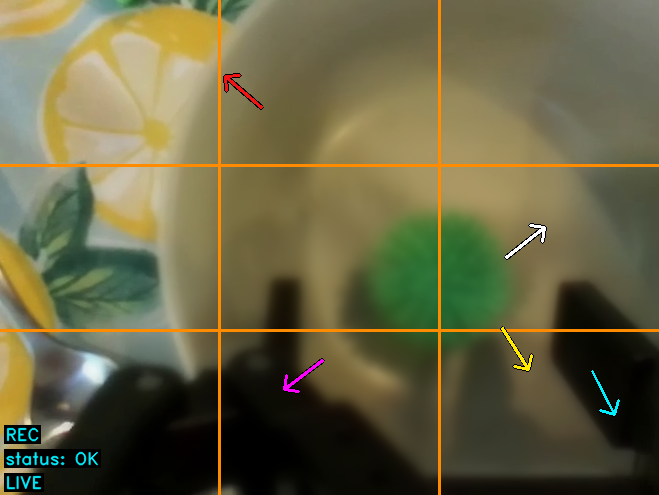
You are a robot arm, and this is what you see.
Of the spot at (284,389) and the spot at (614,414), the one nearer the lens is the spot at (284,389).
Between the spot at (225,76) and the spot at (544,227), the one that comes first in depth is the spot at (225,76).
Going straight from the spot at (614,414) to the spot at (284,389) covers seven centimetres.
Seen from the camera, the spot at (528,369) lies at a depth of twenty centimetres.
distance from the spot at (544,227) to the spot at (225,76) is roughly eleven centimetres
